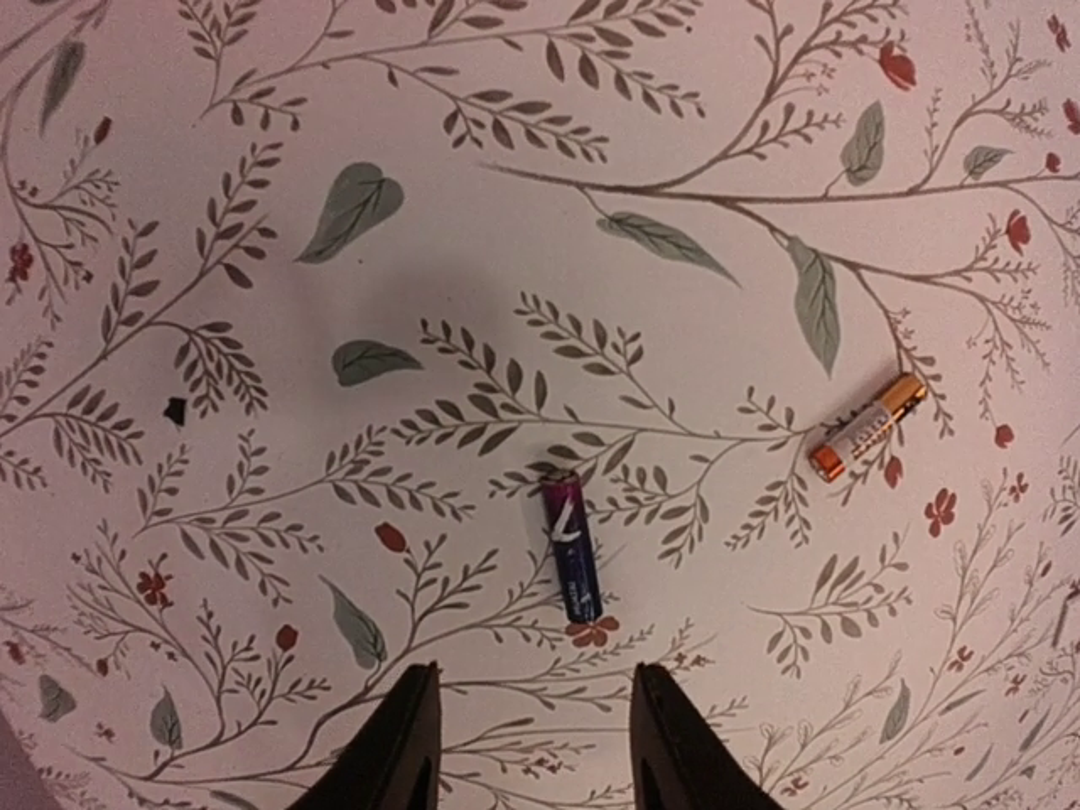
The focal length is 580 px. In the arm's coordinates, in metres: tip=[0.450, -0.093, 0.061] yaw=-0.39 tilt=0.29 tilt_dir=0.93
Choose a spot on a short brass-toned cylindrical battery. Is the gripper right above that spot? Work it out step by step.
Short brass-toned cylindrical battery: at (898, 400)
Going straight down, the gripper lands at: (520, 553)
Error right in the picture ≈ 0.110 m
Error up in the picture ≈ 0.042 m
Picture right, in the arm's axes = (cos(yaw), sin(yaw)) = (cos(-0.39), sin(-0.39)) = (0.925, -0.380)
Picture up, in the arm's axes = (-sin(yaw), cos(yaw)) = (0.380, 0.925)
Move = error right · picture right + error up · picture up = 0.110 · (0.925, -0.380) + 0.042 · (0.380, 0.925) = (0.118, -0.003) m
New position = tip + move = (0.450, -0.093) + (0.118, -0.003) = (0.568, -0.096) m
Length of the move = √(0.118² + (-0.003)²) = 0.118 m
Lined up (within 0.02 m)? 0.118 ≥ 0.02, so no
